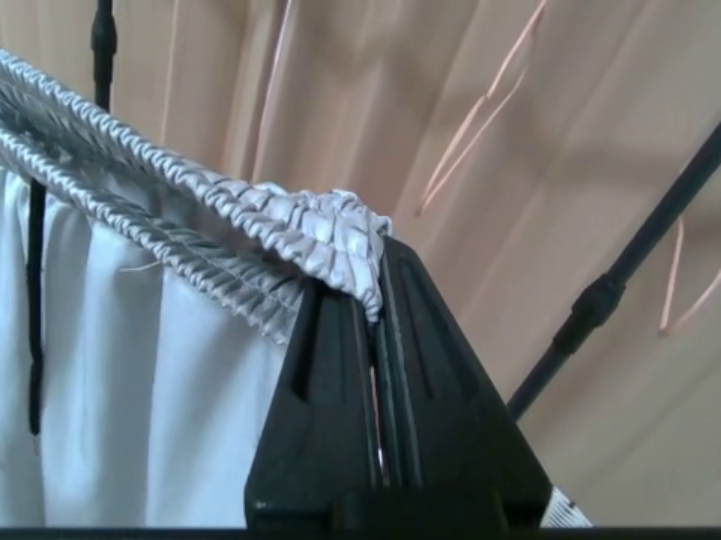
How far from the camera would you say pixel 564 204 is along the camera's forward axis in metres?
0.77

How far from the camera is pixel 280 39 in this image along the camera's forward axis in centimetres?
75.5

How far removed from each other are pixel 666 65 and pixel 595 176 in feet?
0.53

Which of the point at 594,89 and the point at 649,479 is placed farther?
the point at 649,479

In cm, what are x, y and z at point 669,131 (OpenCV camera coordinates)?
(41.5, -18.8, 68.1)

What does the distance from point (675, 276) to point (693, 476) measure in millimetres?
457

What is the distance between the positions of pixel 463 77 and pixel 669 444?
781 millimetres

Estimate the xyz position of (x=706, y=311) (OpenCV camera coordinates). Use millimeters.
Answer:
(543, 65, 796)

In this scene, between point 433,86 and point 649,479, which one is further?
point 649,479

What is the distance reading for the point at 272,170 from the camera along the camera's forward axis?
2.891 feet

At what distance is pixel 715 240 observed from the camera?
2.428ft

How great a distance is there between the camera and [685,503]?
1.01m

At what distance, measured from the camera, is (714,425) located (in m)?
0.90

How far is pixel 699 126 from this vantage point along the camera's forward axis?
0.67 meters

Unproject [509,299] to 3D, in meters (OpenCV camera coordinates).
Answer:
(0.261, 0.052, 0.879)

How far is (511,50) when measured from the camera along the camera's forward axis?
0.69 m

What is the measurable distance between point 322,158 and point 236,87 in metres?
0.20

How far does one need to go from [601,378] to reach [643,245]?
551 millimetres

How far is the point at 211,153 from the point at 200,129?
0.05m

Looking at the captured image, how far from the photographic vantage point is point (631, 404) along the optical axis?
0.93m
